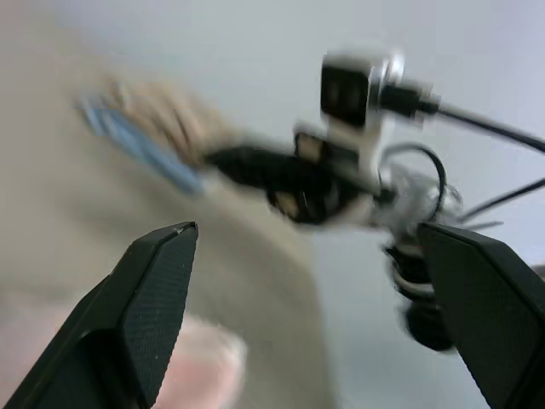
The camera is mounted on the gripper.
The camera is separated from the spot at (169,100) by 16 inches.
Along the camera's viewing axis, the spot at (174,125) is 14 inches out.
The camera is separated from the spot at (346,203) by 9 inches.
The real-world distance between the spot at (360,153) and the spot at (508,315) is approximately 7 inches.
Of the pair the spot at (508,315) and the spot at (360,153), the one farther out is the spot at (360,153).
